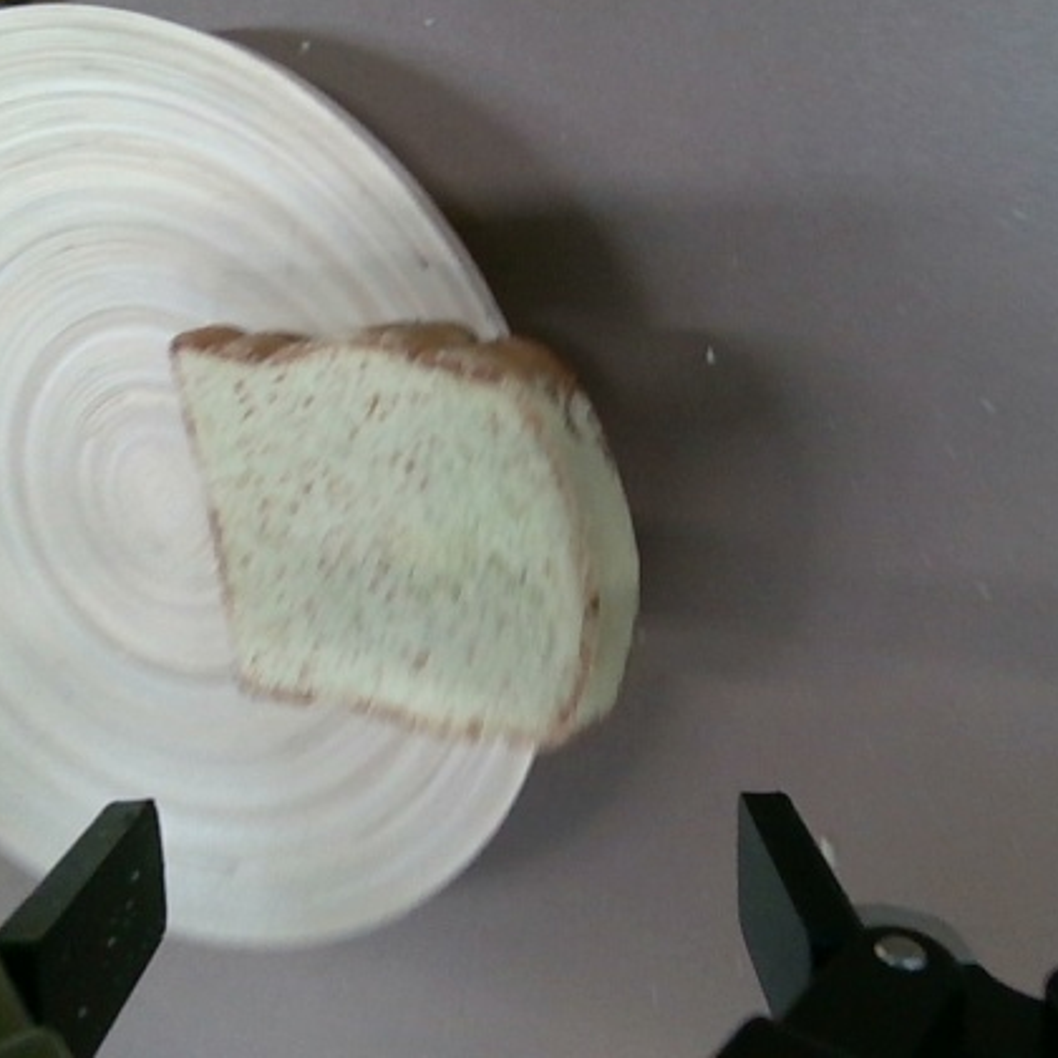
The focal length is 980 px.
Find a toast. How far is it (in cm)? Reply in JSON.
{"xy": [411, 532], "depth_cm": 25.4}
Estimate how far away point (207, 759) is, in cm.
34.6
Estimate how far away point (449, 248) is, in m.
0.240
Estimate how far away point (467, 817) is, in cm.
29.0
